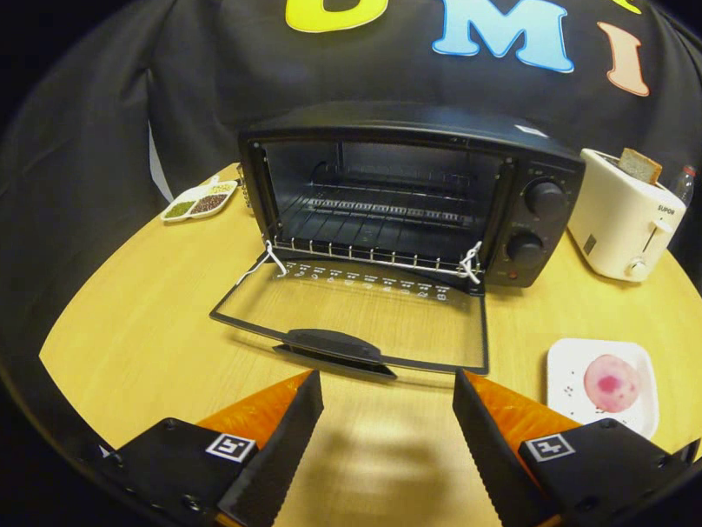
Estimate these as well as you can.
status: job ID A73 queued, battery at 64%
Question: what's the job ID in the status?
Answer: The job ID is A73.

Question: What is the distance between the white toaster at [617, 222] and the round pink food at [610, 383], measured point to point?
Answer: 24.2 centimeters.

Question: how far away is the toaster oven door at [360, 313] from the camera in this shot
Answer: 29.6 centimeters.

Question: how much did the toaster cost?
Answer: can't tell that from a photo

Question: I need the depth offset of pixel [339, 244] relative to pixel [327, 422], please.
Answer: 11.3 centimeters.

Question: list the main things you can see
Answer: toaster oven, toaster with bread, plate with round pink item, divided dish, colourful letters

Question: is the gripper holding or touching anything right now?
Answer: no, its jaws are open and empty

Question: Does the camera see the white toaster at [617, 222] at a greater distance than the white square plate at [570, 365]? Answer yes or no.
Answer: Yes.

